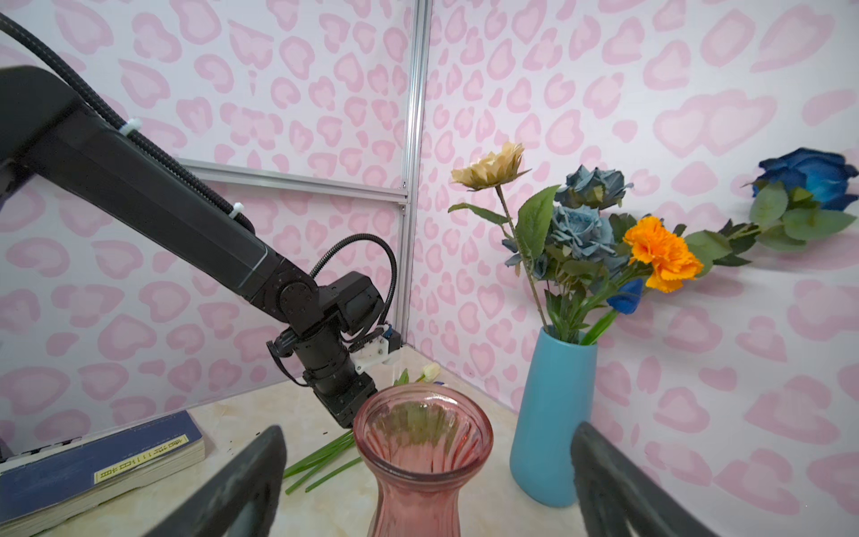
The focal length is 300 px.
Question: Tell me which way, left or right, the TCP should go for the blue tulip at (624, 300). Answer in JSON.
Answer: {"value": "right"}

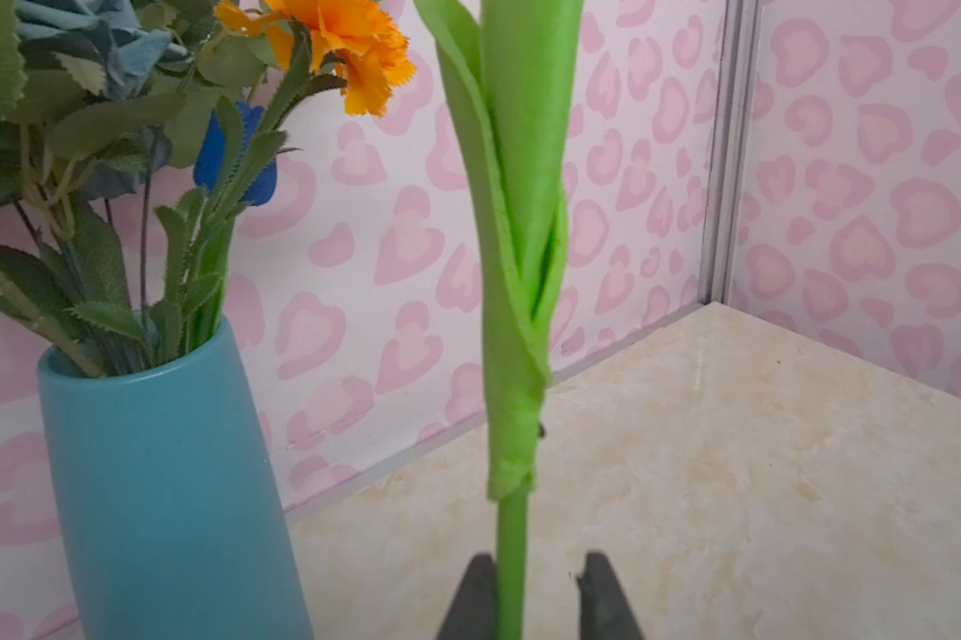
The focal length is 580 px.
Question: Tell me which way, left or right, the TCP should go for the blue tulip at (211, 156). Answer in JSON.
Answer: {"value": "left"}

